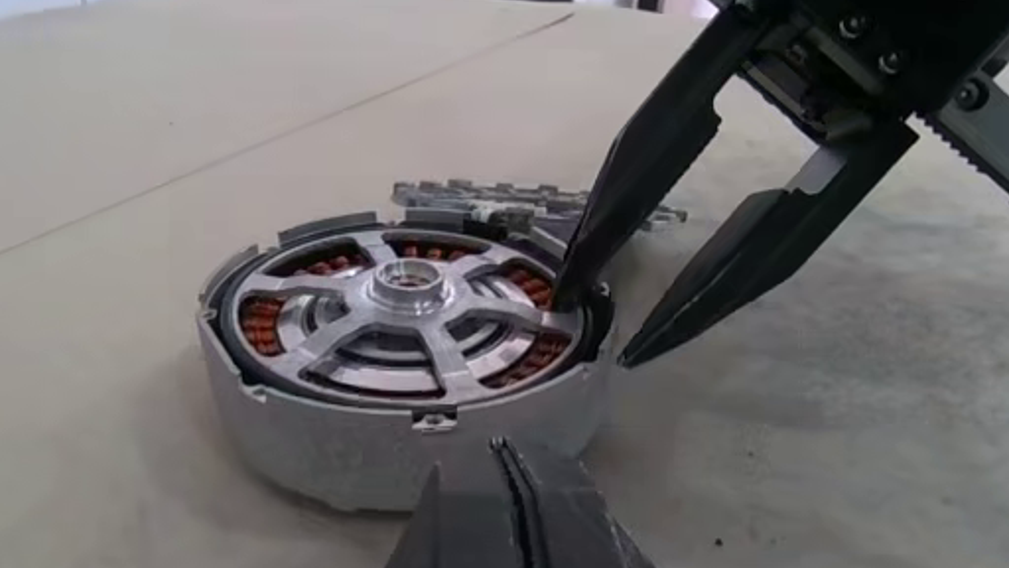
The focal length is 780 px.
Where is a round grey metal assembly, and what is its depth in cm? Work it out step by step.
Pixel: (371, 346)
Edge pixels: (207, 361), (611, 361)
Size in the image = 611 - 207 = 404 px
True size ≈ 8.1 cm
Depth = focal length * true size / size in the image = 780 * 8.1 / 404 = 15.6 cm
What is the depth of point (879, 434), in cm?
16.9
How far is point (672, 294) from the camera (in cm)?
18.5
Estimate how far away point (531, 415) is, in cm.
14.3
